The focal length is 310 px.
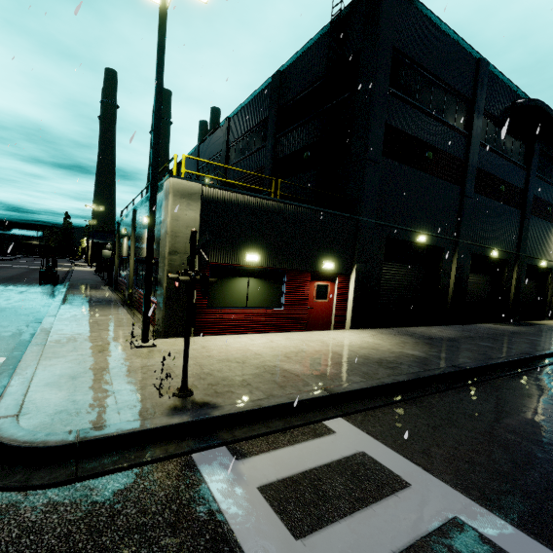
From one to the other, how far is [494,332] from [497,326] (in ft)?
11.1

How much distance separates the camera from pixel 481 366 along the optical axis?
30.8 feet

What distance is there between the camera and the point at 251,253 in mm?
11063

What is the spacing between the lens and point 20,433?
12.8 feet

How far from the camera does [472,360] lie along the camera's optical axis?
1000 centimetres

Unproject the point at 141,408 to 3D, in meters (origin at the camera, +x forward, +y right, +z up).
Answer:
(4.91, -2.18, -2.14)

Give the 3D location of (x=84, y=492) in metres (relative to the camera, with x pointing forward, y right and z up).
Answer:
(3.38, -2.17, -2.44)

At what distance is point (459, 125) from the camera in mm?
17700

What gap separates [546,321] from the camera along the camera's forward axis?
25190 millimetres

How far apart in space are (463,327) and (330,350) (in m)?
12.0

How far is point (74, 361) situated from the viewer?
6.79m

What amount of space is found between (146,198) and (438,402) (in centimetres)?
1232

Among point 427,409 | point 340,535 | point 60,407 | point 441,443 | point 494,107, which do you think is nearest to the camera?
point 340,535

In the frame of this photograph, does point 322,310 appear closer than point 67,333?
No

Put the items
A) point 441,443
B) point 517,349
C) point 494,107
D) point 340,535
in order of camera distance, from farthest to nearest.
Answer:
1. point 494,107
2. point 517,349
3. point 441,443
4. point 340,535

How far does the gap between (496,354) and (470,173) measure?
1147 cm

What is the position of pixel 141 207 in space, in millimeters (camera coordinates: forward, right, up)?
(14976, -6454, 3229)

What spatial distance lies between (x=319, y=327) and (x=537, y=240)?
21752 mm

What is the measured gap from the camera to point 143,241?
14.1 metres

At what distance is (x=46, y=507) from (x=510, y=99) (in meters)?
27.7

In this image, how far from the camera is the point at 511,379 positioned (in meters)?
9.21

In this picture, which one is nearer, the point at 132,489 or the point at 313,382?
the point at 132,489

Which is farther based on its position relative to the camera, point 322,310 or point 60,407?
point 322,310
